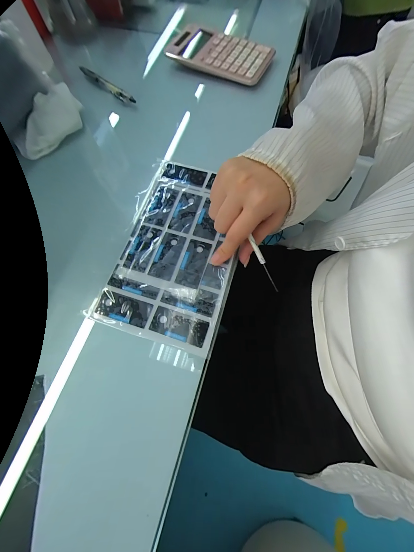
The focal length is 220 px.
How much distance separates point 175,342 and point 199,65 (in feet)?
1.538

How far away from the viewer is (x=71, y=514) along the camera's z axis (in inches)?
18.63

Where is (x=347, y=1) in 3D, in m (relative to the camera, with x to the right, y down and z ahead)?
(0.446, -0.872, 0.688)

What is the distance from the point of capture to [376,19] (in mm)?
705

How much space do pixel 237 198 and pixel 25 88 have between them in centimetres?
42.1

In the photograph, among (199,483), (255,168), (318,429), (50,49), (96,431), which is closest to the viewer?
(255,168)

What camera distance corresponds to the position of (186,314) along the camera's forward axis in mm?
234

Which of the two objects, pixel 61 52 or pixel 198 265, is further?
pixel 61 52

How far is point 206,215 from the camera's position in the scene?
0.277 metres

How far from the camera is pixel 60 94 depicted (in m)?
0.332

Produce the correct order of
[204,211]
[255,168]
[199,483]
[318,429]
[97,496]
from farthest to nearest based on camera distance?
1. [199,483]
2. [97,496]
3. [318,429]
4. [204,211]
5. [255,168]

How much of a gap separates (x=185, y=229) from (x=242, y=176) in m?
0.099

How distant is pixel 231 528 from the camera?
713 millimetres

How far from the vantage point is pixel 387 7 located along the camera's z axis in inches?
27.40

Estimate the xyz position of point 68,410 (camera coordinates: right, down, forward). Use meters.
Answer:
(-0.449, 0.434, 0.701)

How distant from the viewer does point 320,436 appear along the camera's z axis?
342 mm

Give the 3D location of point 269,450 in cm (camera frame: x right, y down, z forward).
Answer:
(10.2, 28.4, 35.3)

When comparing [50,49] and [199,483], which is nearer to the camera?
[50,49]

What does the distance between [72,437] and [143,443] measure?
0.205 m

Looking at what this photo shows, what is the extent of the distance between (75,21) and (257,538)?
1.430m

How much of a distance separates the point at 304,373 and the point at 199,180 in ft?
1.281

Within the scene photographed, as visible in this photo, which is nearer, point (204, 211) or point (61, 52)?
point (204, 211)

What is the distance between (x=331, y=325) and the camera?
273 millimetres
